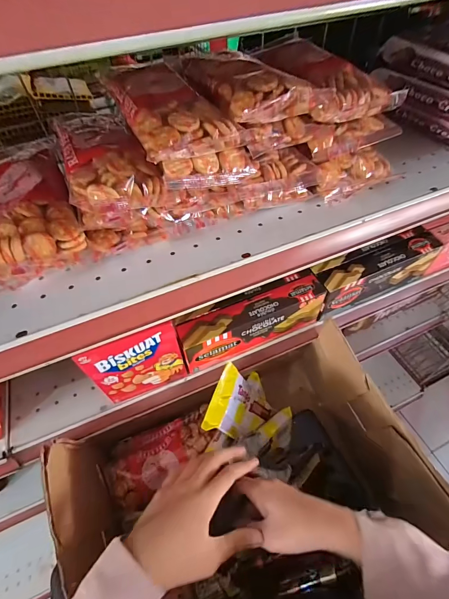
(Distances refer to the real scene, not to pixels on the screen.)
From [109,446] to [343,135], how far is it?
1.845 feet

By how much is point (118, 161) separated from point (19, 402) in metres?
0.369

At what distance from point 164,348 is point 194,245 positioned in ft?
0.418

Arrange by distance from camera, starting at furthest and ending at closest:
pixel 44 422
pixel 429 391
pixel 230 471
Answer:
pixel 429 391, pixel 44 422, pixel 230 471

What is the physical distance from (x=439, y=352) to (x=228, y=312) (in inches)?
40.60

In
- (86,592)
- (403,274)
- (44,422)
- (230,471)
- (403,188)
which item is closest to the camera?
(86,592)

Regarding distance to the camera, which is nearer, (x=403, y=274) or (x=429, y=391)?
(x=403, y=274)

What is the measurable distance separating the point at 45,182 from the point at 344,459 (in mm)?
611

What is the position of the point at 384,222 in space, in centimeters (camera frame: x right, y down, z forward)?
(18.2, -8.7, 34.8)

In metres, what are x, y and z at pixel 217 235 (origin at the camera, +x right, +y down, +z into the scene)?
(-0.008, -0.067, 0.322)

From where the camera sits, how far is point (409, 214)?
36.1 centimetres

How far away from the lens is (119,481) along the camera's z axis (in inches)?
18.58

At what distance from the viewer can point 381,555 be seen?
0.266 m

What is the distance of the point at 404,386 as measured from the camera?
94.8cm

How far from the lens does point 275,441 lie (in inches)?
19.59

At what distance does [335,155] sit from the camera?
30.8 centimetres

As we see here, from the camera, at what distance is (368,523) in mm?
295

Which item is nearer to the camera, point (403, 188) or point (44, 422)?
point (403, 188)

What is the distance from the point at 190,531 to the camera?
11.38 inches

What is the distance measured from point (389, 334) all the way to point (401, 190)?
0.486m

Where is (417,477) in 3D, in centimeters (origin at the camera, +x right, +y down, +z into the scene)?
(23.8, 21.9, 37.8)

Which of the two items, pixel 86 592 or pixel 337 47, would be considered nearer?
pixel 86 592

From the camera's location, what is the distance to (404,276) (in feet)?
1.628
